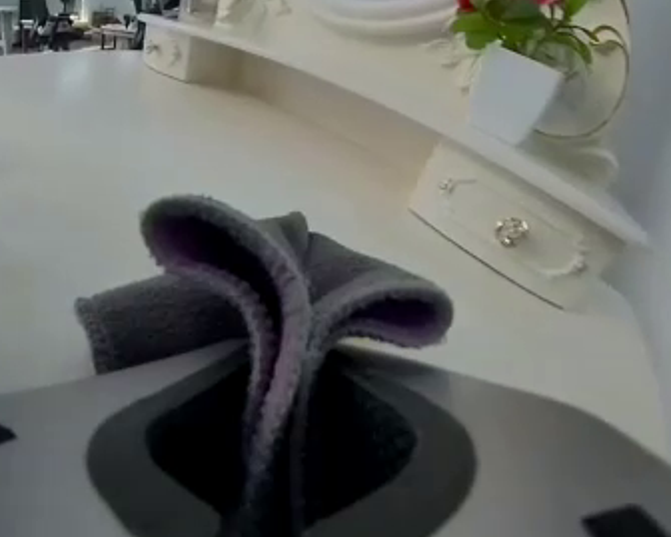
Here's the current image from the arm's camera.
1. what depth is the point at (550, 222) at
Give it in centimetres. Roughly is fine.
21
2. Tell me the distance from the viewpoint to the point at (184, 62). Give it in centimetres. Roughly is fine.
35
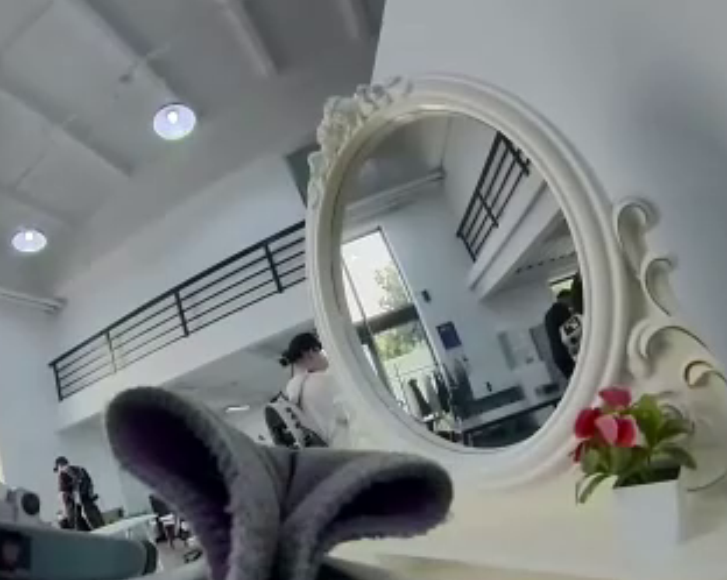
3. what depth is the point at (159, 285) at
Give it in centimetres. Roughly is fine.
465
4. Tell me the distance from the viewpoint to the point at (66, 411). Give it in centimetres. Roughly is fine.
419
